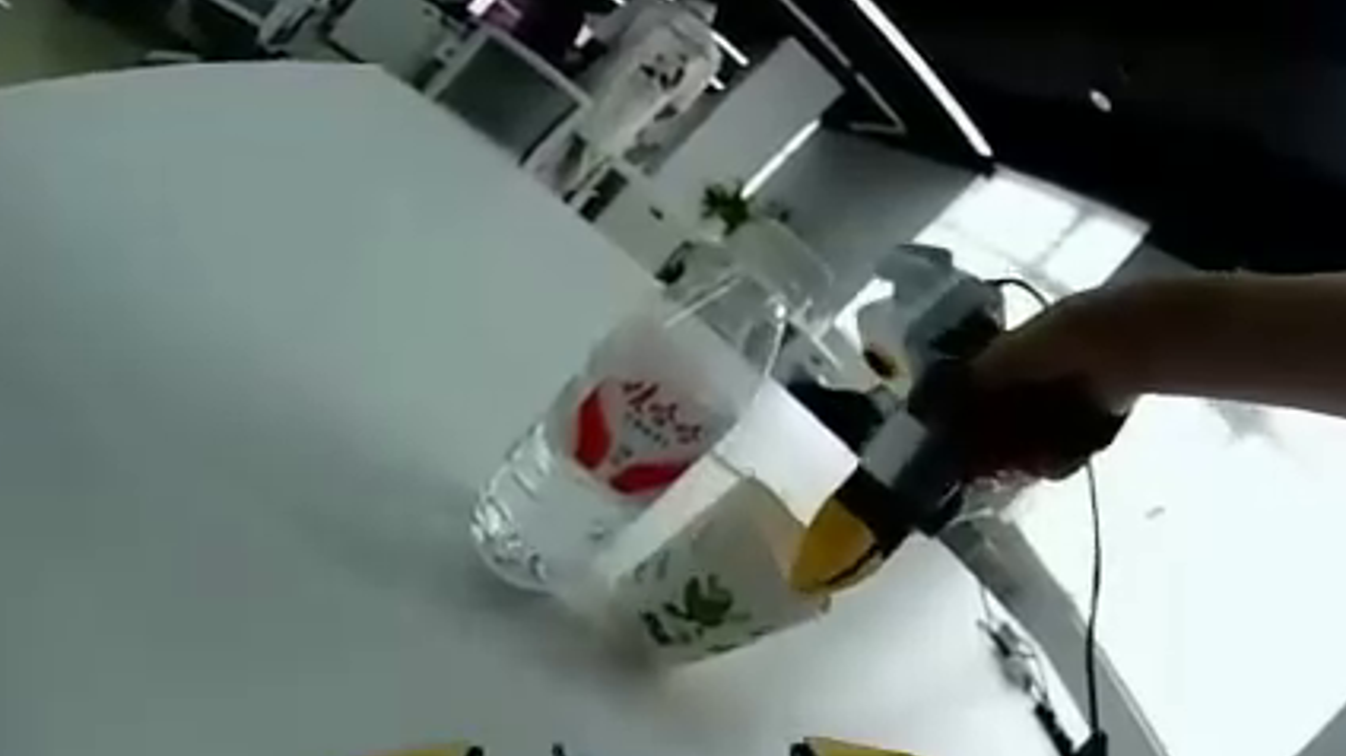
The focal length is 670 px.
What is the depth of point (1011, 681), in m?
0.980
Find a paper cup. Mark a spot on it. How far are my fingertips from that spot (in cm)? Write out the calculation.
Where the fingertips would meet: pixel (606, 725), depth ≈ 12.4 cm
Paper cup: pixel (712, 589), depth ≈ 29.0 cm
Forward = object depth − fingertip depth = 29.0 − 12.4 = 16.6 cm
Right of the fingertips ≈ 4.3 cm
Down from the fingertips ≈ 0.4 cm
Distance = √(forward² + right² + down²) = √(16.6² + 4.3² + 0.4²) = 17.2 cm
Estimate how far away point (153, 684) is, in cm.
13.3
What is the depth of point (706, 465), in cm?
58.3
